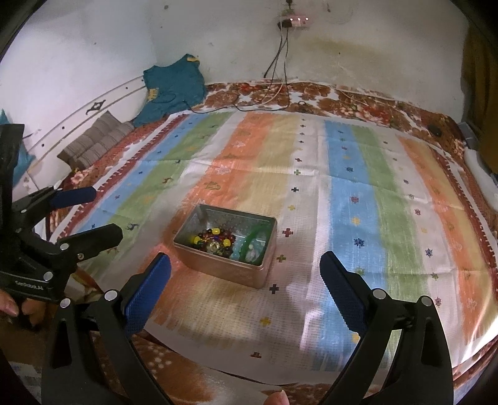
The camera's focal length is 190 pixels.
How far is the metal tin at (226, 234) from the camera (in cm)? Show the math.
Physical size ≈ 11.0 cm
Opposite edges: (216, 276), (233, 210)
Size in the image = √((233 − 216)² + (276 − 210)²) = 68 px
Distance = focal length × physical size / size in the image = 190 × 11.0 / 68 = 30.7 cm
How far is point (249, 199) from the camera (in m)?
0.413
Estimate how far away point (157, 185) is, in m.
0.469
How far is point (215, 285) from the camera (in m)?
0.275
